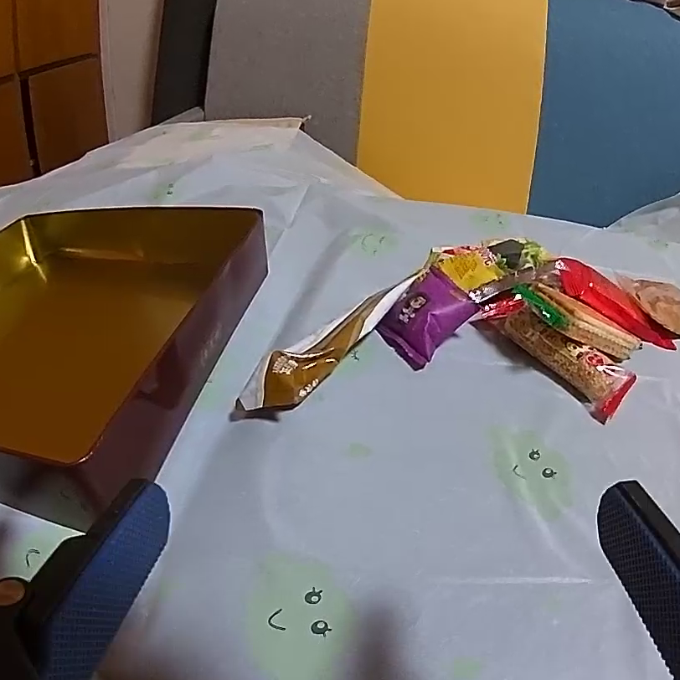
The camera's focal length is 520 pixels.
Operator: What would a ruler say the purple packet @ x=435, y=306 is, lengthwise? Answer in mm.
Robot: 61 mm
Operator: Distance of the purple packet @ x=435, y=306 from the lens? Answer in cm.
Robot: 34.0 cm
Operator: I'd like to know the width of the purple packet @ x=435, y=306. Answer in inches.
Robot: 1.6 in
